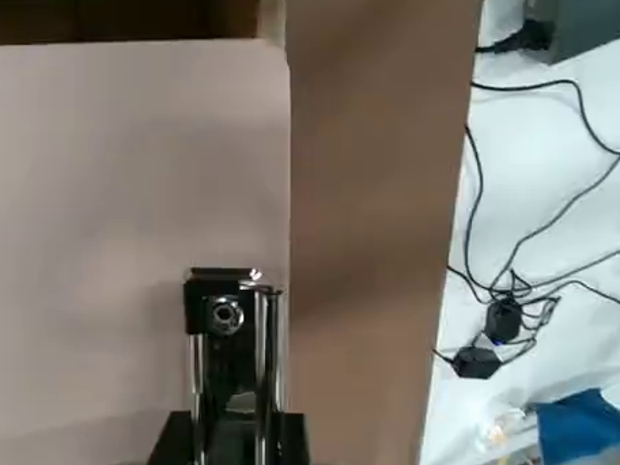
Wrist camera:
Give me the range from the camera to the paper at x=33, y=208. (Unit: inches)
About 6 inches.
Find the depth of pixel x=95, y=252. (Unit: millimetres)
About 142 millimetres.
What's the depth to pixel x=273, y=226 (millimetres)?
About 148 millimetres.
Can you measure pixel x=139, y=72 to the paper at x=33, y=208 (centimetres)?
About 5 centimetres.
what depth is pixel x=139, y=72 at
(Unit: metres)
About 0.14 metres.
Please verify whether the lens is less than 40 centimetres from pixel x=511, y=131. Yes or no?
No.
